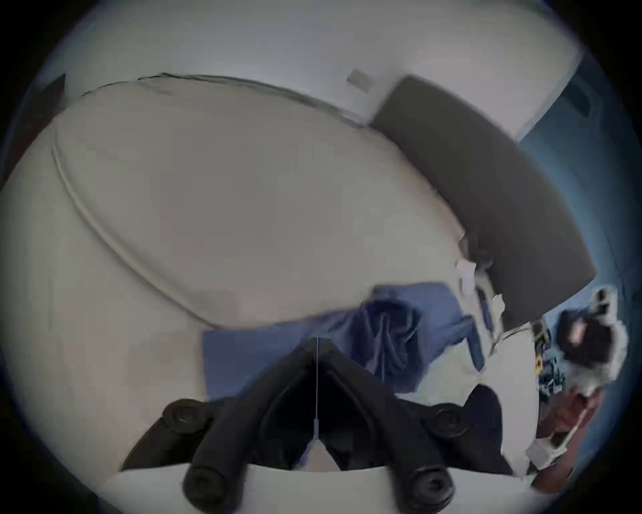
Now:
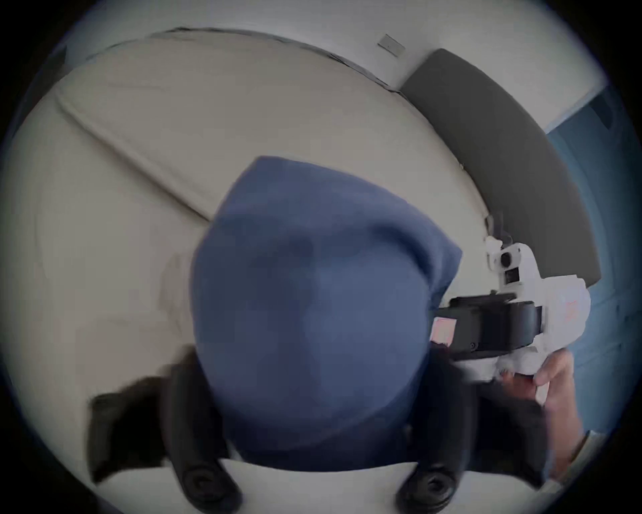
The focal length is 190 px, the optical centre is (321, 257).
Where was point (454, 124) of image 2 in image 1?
[425, 153]
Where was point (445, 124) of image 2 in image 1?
[417, 154]
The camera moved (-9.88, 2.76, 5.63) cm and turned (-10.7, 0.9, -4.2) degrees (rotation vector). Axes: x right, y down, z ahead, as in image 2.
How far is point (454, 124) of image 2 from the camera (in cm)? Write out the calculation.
In image 1: (425, 153)
Lens distortion: too large to triangulate
Depth by eye ~ 66.3 cm
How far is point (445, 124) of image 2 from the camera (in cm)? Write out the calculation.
In image 1: (417, 154)
Lens distortion: too large to triangulate
Depth by eye ~ 70.5 cm
